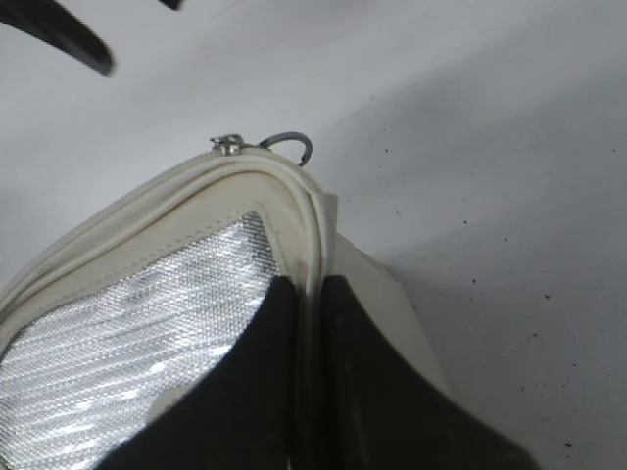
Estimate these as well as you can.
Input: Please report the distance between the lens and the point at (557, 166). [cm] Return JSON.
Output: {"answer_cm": 24.7}
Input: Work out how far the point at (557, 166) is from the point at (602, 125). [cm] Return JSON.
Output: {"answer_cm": 2.9}
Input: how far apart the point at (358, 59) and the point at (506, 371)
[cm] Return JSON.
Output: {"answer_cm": 20.5}
